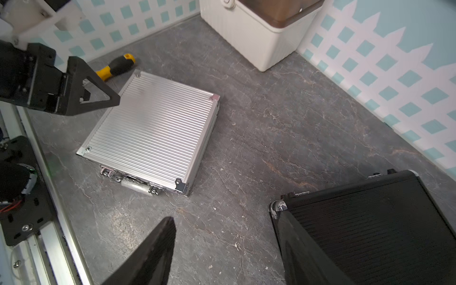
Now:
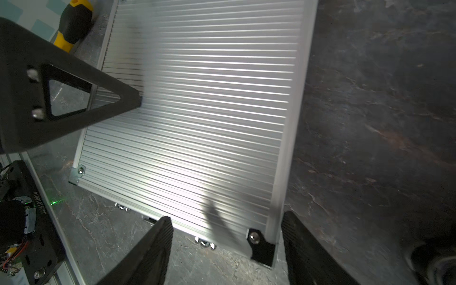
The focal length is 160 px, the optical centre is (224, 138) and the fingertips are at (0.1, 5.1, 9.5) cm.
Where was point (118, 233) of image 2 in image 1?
[118, 199]
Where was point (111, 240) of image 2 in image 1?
[110, 204]
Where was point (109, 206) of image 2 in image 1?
[114, 181]
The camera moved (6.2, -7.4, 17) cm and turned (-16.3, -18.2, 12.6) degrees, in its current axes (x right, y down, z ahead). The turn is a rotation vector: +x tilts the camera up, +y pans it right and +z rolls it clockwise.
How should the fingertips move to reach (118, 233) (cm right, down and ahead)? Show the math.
In image 1: (118, 199)
Lens distortion: small
With the camera's turn undone = (118, 199) rotated by (16.3, 18.2, -12.6) degrees = (192, 159)
Disparity in x = 192 - 118 = 74 px
Pixels from centre = 192 - 224 = -32 px
Depth = (focal length * move right - pixels from centre * move ahead) / disparity = (160 * 6.2 - (-32) * 17) / 74 = (992 - (-544)) / 74 = 1536 / 74 = 20.8 cm
Right of the camera: about -13.9 cm
Down from the camera: about 11.6 cm
Offset = (right, down, depth) - fingertips = (-13.9, 11.6, 20.8) - (0.1, 5.1, 9.5) = (-14.0, 6.5, 11.3) cm
If I closed now, would that point be between the fingertips? no
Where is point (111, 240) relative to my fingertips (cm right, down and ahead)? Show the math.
In image 1: (110, 204)
Lens distortion: small
With the camera's turn undone = (110, 204) rotated by (16.3, 18.2, -12.6) degrees = (188, 163)
Disparity in x = 188 - 111 = 77 px
Pixels from centre = 188 - 224 = -36 px
Depth = (focal length * move right - pixels from centre * move ahead) / disparity = (160 * 6.2 - (-36) * 17) / 77 = (992 - (-612)) / 77 = 1604 / 77 = 20.8 cm
Right of the camera: about -14.7 cm
Down from the camera: about 12.5 cm
Offset = (right, down, depth) - fingertips = (-14.7, 12.5, 20.8) - (0.1, 5.1, 9.5) = (-14.8, 7.4, 11.3) cm
If I closed now, would that point be between the fingertips? no
